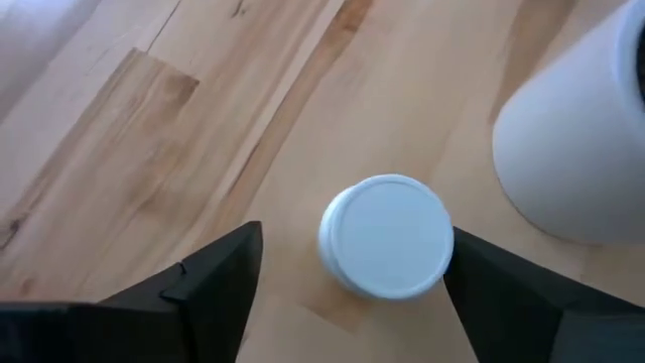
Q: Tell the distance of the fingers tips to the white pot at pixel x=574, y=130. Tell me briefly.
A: approx 0.092m
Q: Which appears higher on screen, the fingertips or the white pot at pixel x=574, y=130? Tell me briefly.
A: The white pot at pixel x=574, y=130 is higher in the image.
